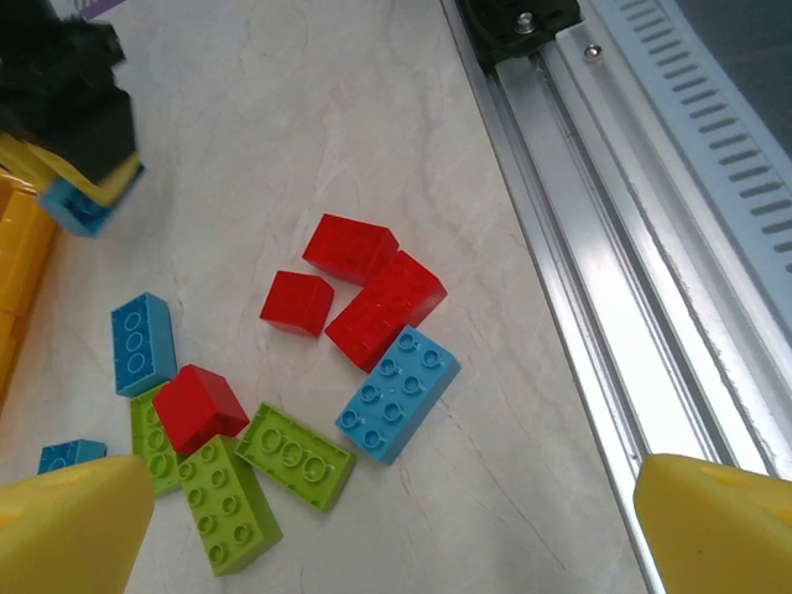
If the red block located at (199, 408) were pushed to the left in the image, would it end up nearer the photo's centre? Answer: No
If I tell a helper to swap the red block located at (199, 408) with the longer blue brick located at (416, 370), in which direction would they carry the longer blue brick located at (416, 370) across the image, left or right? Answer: Left
